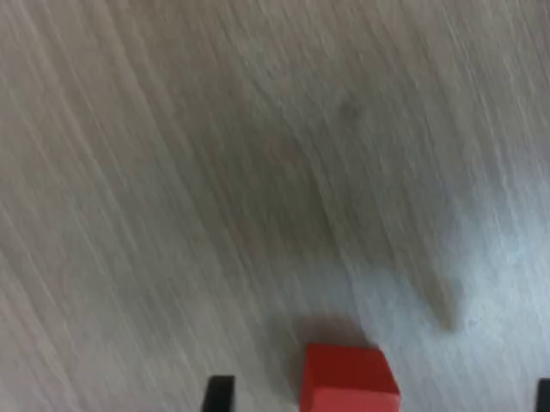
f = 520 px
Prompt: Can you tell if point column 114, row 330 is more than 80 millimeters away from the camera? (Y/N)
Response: Y

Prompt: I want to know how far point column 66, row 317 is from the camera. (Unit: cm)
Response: 16.8 centimeters.

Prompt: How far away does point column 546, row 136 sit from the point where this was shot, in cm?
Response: Point column 546, row 136 sits about 16.1 centimeters away.

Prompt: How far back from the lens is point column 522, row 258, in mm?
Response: 170 millimeters, roughly.

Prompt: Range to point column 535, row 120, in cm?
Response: Roughly 16.0 centimeters from the viewpoint.

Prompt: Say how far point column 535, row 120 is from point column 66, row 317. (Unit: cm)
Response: Roughly 15.7 centimeters in a straight line.

